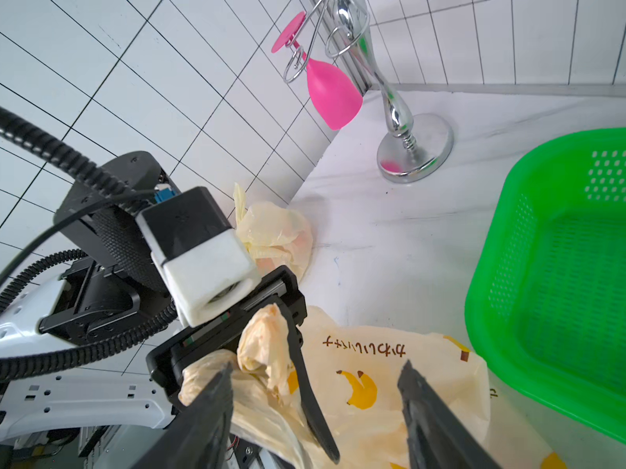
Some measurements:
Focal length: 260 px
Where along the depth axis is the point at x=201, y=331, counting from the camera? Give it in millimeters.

161 mm

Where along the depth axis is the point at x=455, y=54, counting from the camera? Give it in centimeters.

50.4 cm

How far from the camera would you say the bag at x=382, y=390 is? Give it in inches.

8.1 in

